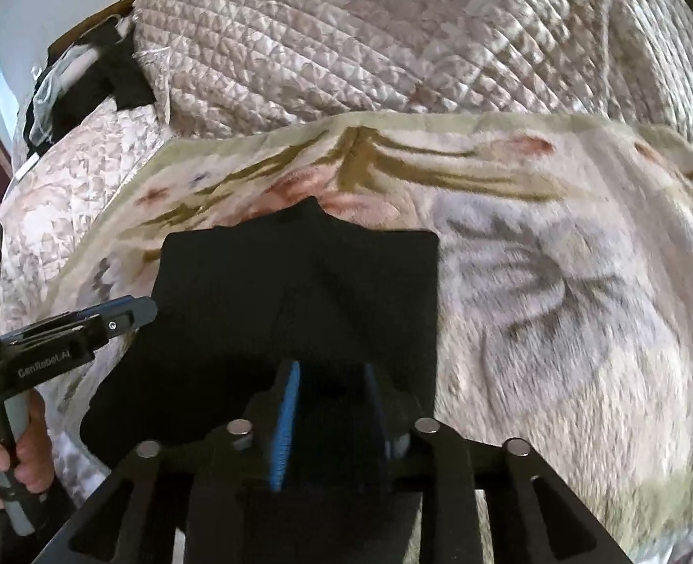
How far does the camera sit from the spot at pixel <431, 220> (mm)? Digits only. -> 220
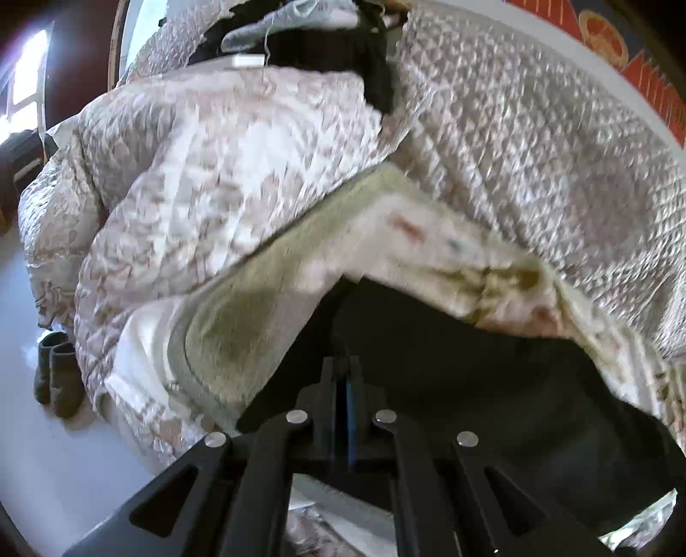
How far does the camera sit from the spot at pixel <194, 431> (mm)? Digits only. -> 136
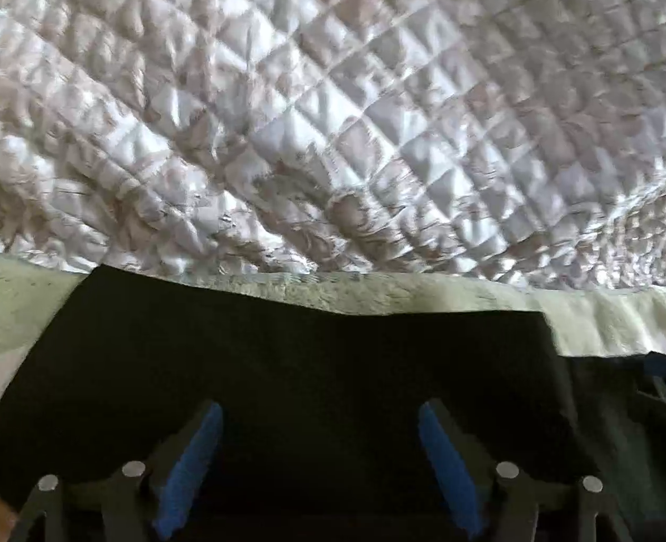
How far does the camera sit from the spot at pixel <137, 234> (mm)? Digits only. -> 195
